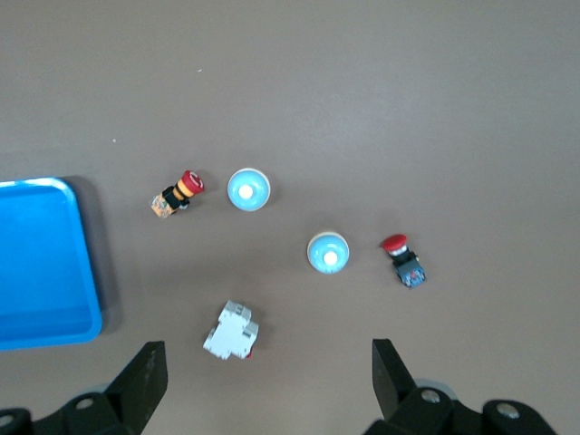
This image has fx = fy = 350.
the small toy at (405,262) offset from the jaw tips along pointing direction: 35.8 centimetres
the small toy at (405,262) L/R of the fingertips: right
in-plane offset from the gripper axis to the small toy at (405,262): right: 18.5 centimetres / down: 4.7 centimetres
